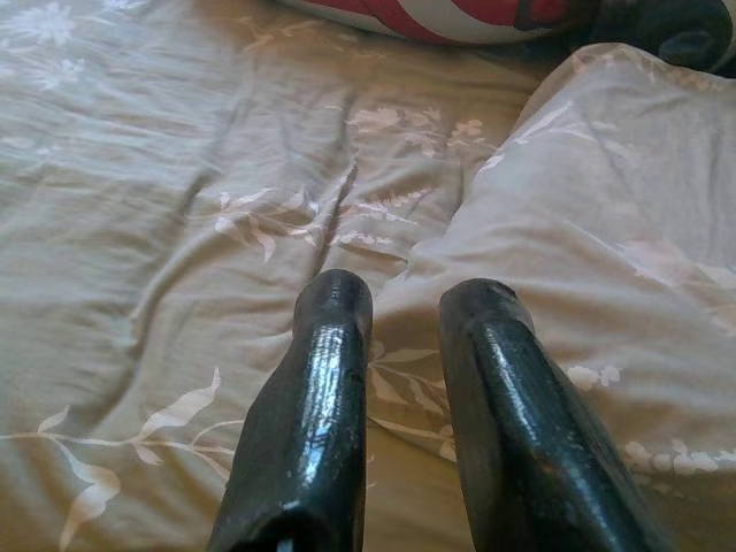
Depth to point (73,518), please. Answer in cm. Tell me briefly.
The distance between the lens and point (73,518) is 27.9 cm.

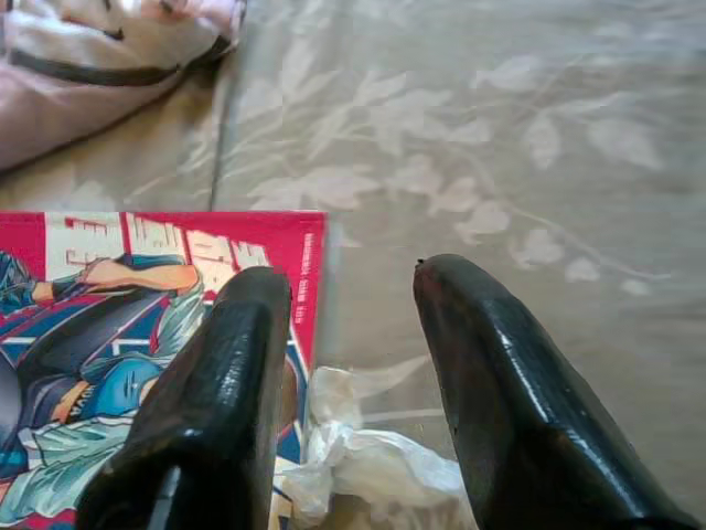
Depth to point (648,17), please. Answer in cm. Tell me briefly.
The distance between the lens and point (648,17) is 27.2 cm.

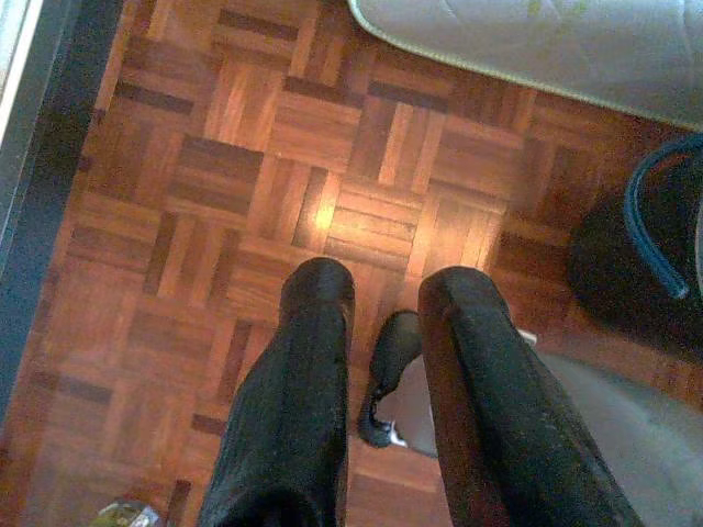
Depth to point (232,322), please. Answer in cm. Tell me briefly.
The distance between the lens and point (232,322) is 63.7 cm.

